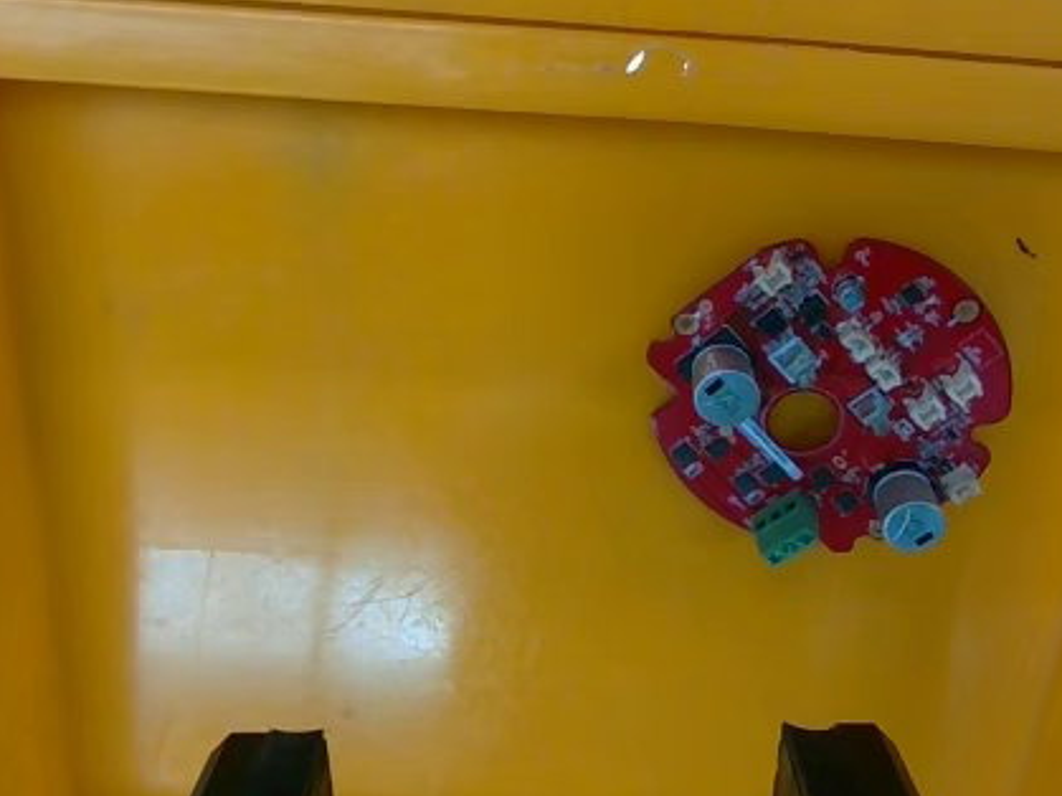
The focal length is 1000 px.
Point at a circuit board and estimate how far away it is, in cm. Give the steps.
Location: (901, 356)
Edges: (666, 457), (994, 321)
Apparent size = √((994 - 666)² + (457 - 321)²) = 355 px
Physical size ≈ 9.1 cm
Distance from the camera = focal length · physical size / apparent size = 1000 · 9.1 / 355 = 25.6 cm
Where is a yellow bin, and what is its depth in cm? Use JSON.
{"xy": [363, 19], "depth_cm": 17.1}
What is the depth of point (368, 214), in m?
0.25
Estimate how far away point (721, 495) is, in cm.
27.5
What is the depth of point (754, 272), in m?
0.25
